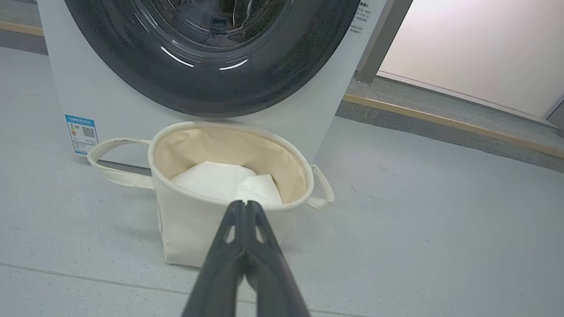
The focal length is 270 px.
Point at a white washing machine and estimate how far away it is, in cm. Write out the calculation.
Pixel: (170, 56)
Opposite edges: (53, 74), (352, 74)
Size in pixels = 352 - 53 = 299 px
Actual size ≈ 62.1 cm
Depth = focal length · actual size / size in pixels = 270 · 62.1 / 299 = 56.1 cm
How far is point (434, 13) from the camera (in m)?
1.38
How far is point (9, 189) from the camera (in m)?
0.64
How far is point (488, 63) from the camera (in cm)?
154.4
